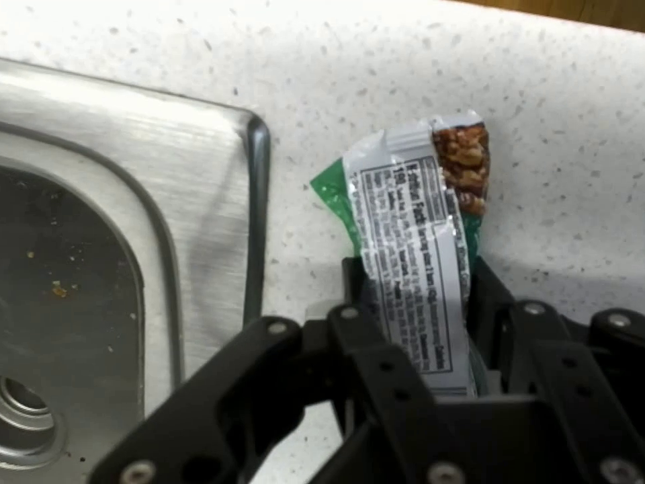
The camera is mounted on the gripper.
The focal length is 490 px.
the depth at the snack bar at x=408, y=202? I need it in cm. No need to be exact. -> Looks like 15 cm.
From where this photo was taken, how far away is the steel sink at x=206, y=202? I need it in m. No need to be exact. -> Roughly 0.18 m.
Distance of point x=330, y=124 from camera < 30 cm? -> Yes
